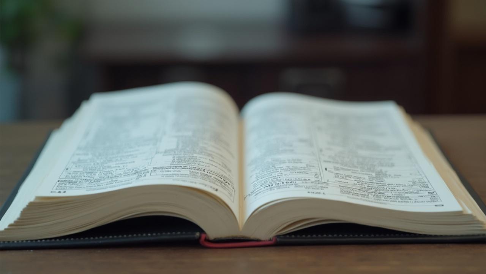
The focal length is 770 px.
Q1. Range to the cream colored page @ [337, 155]?
A1. 52.8 centimeters.

